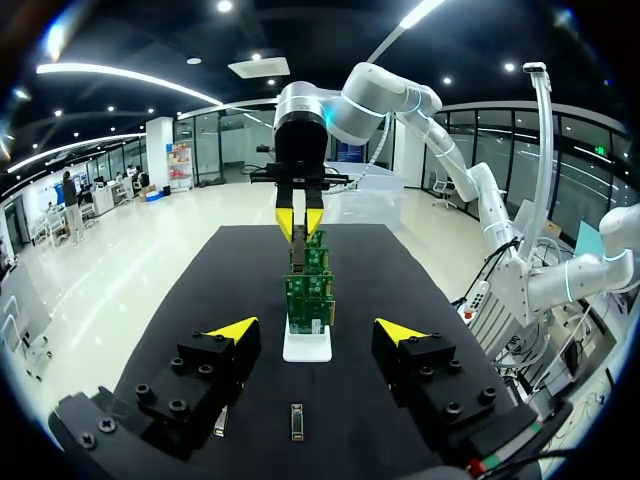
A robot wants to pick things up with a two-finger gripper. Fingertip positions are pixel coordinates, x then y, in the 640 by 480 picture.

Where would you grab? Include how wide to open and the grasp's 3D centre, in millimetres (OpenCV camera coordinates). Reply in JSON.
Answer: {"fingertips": [[283, 289], [312, 273]], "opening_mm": 52, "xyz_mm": [-31, 50, 273]}

